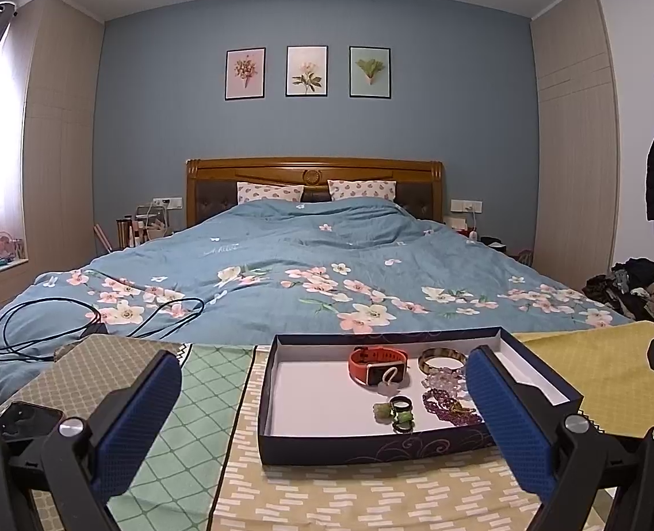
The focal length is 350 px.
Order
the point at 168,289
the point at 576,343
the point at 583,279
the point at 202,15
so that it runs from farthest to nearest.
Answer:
the point at 202,15 → the point at 583,279 → the point at 168,289 → the point at 576,343

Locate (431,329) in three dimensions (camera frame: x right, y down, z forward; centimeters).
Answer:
(20.4, 12.6, 66.3)

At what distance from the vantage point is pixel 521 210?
2.46m

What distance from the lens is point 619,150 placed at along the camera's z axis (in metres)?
1.45

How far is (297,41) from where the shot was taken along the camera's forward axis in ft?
7.16

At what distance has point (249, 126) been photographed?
2.33 m

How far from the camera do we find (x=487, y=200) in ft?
8.01

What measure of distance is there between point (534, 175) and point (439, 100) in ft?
3.15

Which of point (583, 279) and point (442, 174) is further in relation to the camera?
point (442, 174)

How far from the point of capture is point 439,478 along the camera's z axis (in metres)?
0.23

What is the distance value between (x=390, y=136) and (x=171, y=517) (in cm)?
248.2

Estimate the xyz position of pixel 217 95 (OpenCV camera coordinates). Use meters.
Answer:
(-0.794, -1.232, 2.274)

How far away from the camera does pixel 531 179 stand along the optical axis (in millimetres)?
2397

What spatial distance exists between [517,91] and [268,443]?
2929mm

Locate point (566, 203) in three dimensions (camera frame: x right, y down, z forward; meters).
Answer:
(1.681, -0.414, 2.041)

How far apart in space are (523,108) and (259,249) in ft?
7.80

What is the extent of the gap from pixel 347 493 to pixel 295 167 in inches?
89.48

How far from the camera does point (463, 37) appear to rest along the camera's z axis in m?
2.15

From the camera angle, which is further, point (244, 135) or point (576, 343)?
point (244, 135)

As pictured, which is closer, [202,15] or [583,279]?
[583,279]

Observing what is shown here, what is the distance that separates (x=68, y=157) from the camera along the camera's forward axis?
205.1 cm

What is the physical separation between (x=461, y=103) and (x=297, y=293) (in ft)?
7.32

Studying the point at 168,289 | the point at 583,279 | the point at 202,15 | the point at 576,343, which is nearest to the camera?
the point at 576,343
